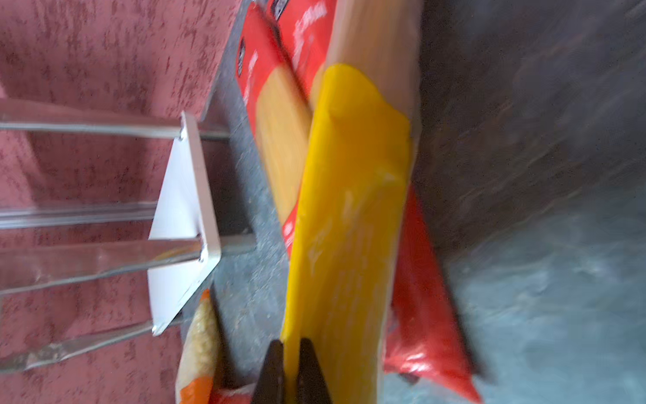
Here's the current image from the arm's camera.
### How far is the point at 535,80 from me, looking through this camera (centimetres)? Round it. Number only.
14

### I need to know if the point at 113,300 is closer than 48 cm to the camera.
no

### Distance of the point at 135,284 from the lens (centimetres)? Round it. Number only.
73

